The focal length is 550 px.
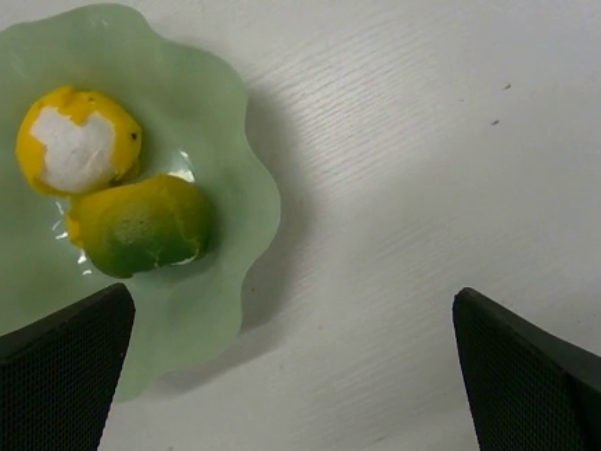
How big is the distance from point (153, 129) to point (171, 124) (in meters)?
0.014

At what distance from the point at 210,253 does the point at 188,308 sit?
0.037m

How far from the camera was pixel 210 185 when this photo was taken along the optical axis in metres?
0.351

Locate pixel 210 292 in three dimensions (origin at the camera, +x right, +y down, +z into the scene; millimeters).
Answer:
(-55, 40, 331)

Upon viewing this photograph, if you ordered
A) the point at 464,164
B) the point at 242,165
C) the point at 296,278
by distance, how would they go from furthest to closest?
the point at 296,278, the point at 464,164, the point at 242,165

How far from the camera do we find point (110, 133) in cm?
32.5

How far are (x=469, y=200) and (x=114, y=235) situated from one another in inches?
8.16

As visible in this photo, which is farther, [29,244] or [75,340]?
[29,244]

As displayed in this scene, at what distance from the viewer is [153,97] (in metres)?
0.338

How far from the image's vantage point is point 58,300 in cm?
36.7

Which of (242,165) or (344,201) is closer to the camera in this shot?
(242,165)

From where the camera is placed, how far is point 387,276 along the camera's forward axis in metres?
0.336

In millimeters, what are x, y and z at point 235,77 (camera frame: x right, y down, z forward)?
(-35, -79, 291)

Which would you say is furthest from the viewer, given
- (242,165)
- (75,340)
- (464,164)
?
(464,164)

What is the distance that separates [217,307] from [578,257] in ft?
0.698

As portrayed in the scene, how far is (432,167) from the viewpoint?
32.8cm

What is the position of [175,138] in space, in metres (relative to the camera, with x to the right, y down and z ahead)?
(-0.081, -0.057, 0.357)

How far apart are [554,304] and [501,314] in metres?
0.223

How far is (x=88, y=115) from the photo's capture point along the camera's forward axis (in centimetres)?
32.1

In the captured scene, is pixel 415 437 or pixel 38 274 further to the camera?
pixel 38 274

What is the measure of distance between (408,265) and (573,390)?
0.837ft

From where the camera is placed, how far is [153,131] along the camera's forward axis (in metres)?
0.357

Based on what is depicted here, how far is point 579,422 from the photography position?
0.253 feet
